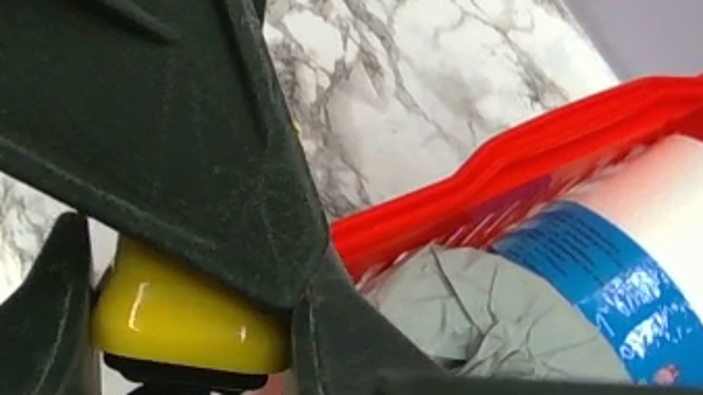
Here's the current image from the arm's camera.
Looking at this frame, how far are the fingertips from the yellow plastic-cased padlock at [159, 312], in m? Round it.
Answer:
0.04
